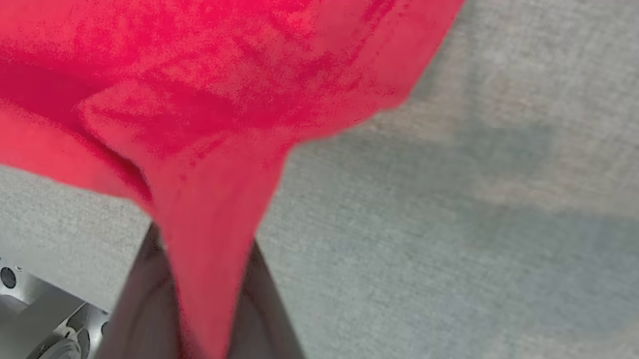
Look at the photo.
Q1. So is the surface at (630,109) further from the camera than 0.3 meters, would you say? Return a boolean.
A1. false

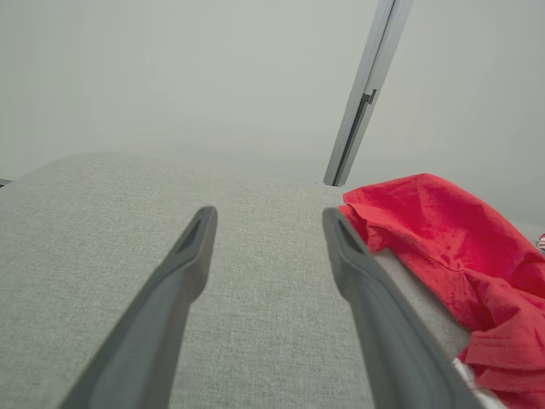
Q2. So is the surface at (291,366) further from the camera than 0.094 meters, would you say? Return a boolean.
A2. true

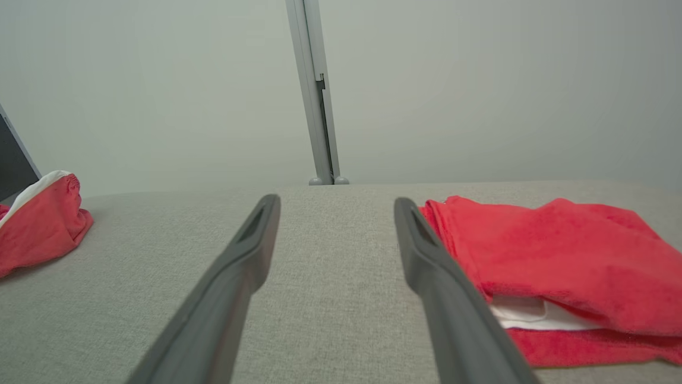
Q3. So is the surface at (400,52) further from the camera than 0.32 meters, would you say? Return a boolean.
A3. true

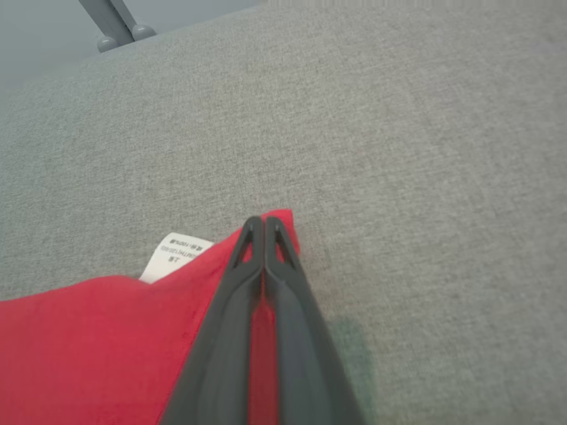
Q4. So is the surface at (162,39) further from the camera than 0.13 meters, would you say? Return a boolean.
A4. true

